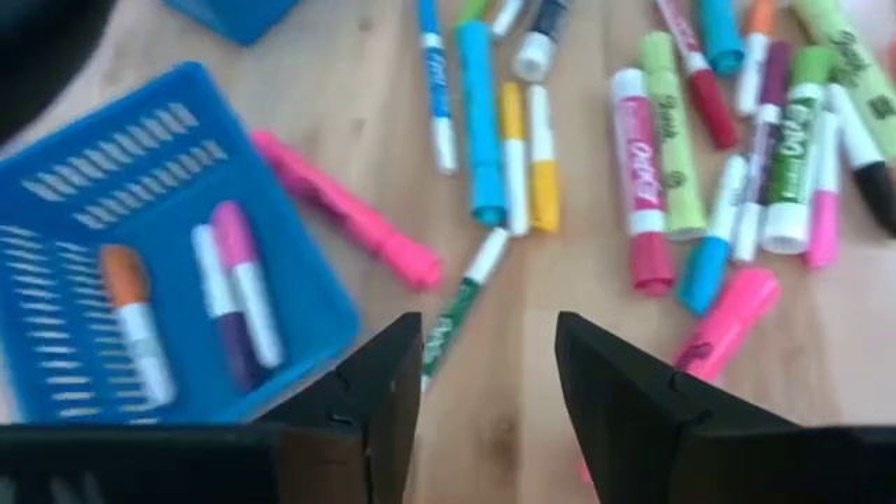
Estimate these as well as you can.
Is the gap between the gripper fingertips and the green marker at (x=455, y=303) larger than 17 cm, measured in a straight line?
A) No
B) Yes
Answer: A) No
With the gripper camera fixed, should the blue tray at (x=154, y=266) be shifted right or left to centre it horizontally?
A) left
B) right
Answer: B) right
